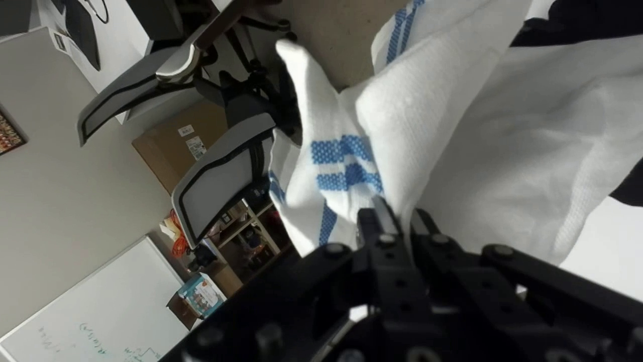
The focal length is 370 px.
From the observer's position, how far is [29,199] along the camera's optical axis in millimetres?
2101

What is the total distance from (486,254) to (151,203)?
2614 mm

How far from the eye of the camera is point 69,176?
2.21m

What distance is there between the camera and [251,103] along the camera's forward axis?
167.6cm

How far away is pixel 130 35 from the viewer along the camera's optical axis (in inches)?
58.92

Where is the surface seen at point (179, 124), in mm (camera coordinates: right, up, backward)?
(-975, 392, -2533)

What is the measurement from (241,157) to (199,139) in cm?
106.0

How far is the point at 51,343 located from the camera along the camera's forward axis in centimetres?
211.8

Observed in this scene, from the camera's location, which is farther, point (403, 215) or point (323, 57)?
point (323, 57)

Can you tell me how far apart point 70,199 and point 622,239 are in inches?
100.68

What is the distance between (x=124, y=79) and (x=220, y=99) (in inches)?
14.88

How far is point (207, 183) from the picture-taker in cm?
155.6

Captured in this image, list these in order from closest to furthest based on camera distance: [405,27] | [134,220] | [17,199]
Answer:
1. [405,27]
2. [17,199]
3. [134,220]

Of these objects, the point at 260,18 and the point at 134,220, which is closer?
the point at 260,18

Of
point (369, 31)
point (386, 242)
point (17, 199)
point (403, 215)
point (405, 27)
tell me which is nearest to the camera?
point (386, 242)

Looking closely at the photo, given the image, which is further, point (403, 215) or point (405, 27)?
point (405, 27)

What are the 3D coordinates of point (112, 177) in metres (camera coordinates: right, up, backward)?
(-1.323, 0.027, -2.336)

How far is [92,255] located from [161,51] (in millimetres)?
1430

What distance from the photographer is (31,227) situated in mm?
2094

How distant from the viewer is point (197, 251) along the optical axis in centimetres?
239.2

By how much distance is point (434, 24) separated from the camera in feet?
0.59

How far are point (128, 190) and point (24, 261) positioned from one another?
0.65m

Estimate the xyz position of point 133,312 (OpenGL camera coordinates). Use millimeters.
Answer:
(-1196, -833, -2343)
